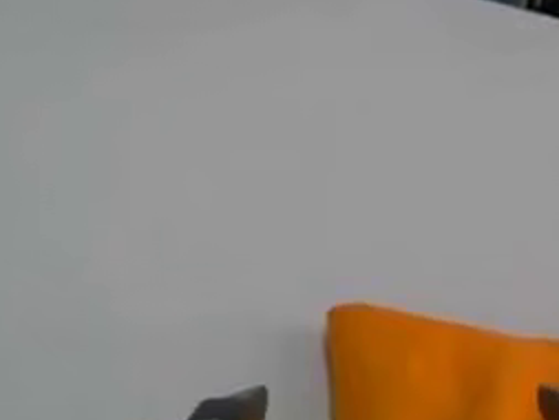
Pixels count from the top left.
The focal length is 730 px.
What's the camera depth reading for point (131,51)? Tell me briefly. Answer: The camera is 0.412 metres from point (131,51).
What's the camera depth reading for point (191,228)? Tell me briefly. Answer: The camera is 0.325 metres from point (191,228).
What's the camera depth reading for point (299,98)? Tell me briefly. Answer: The camera is 0.424 metres from point (299,98).
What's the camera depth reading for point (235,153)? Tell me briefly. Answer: The camera is 0.371 metres from point (235,153).
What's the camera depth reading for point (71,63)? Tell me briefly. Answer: The camera is 0.391 metres from point (71,63).
